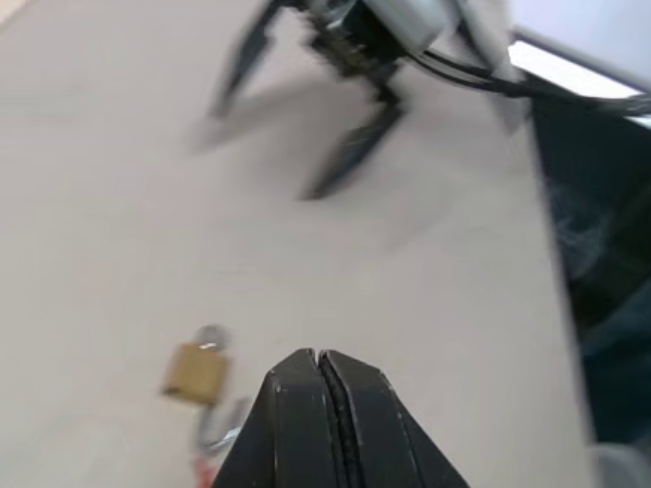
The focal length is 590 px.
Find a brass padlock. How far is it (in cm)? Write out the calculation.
Location: (199, 364)
Endpoints: (174, 356), (226, 369)
Span in pixels = √((226 - 174)² + (369 - 356)²) = 54 px
Real span ≈ 2.3 cm
Depth = focal length × real span / span in pixels = 590 × 2.3 / 54 = 25.1 cm
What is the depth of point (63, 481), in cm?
20.8
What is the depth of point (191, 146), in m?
0.346
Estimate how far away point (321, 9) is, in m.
0.289
